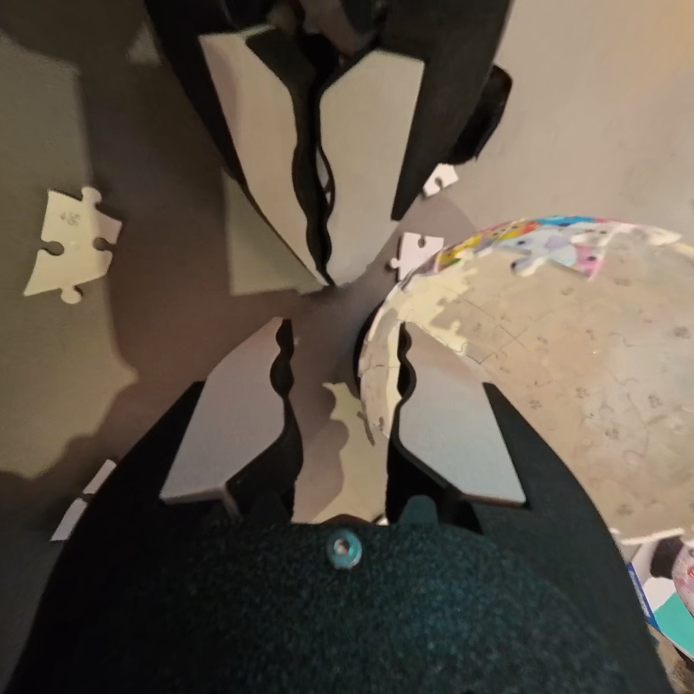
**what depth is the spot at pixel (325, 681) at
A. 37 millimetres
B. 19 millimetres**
A

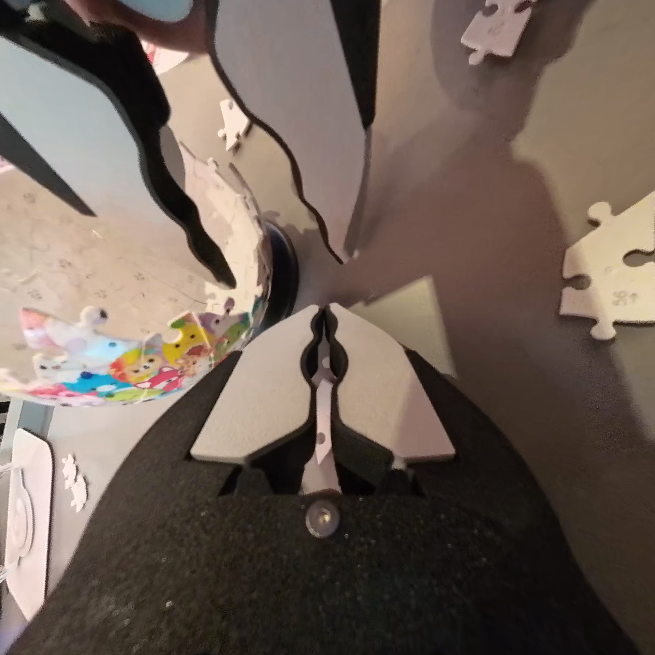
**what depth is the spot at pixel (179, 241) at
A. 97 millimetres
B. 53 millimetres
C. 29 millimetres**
A

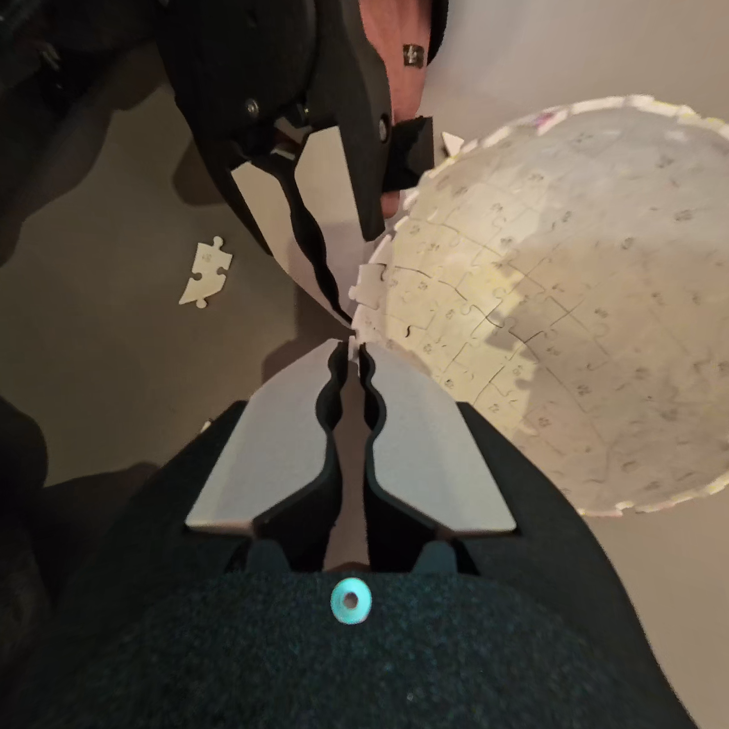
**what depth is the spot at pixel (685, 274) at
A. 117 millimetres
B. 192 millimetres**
A

